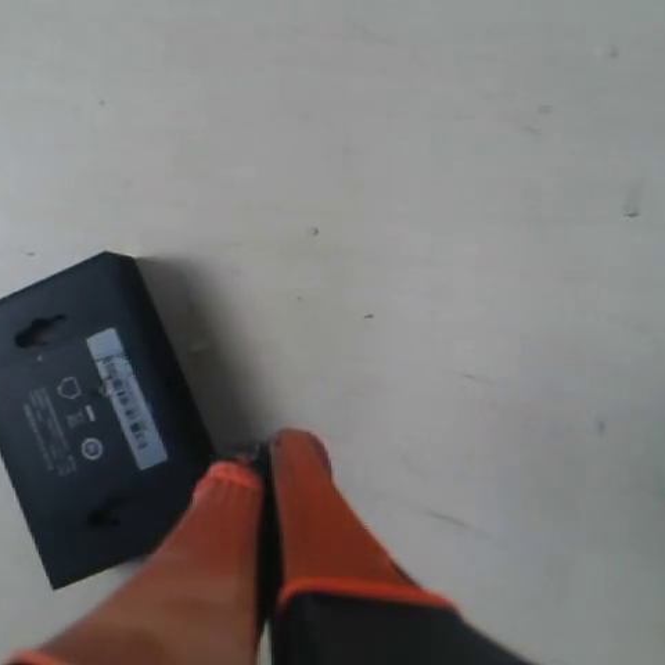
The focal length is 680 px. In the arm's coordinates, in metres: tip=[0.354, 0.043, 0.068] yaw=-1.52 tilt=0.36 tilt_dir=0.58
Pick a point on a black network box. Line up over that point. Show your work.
Black network box: pixel (101, 437)
Where the gripper would land: (319, 397)
Error right in the picture ≈ -0.059 m
Error up in the picture ≈ -0.009 m
Picture right, in the arm's axes = (cos(yaw), sin(yaw)) = (cos(-1.52), sin(-1.52)) = (0.051, -0.999)
Picture up, in the arm's axes = (-sin(yaw), cos(yaw)) = (0.999, 0.051)
Move = error right * picture right + error up * picture up = -0.059 * (0.051, -0.999) + (-0.009) * (0.999, 0.051) = (-0.012, 0.058) m
New position = tip + move = (0.354, 0.043) + (-0.012, 0.058) = (0.342, 0.101) m
Length of the move = sqrt((-0.012)^2 + 0.058^2) = 0.059 m
Lined up before moving (within 0.02 m)? 0.059 >= 0.02, so no
